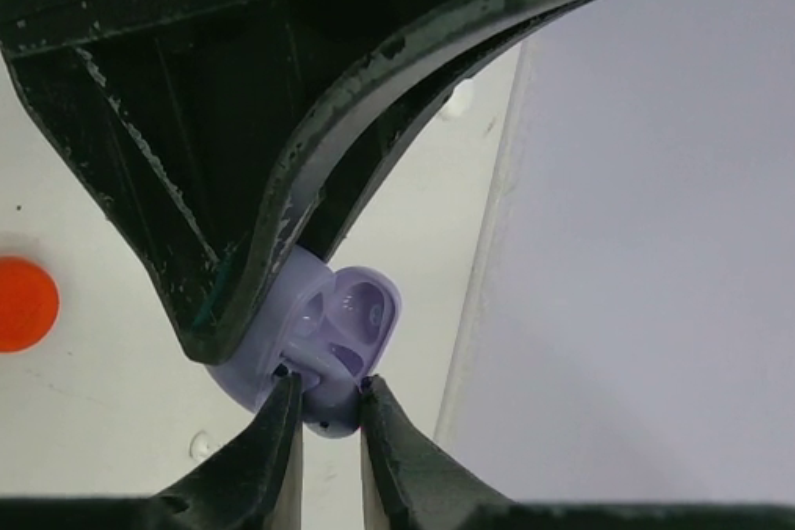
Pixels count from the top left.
> Which half of the photo should I crop off to remove the red disc, right or left?
left
> Which side of the red disc do I nudge, left or right, so it ends up farther from the middle of the image?
right
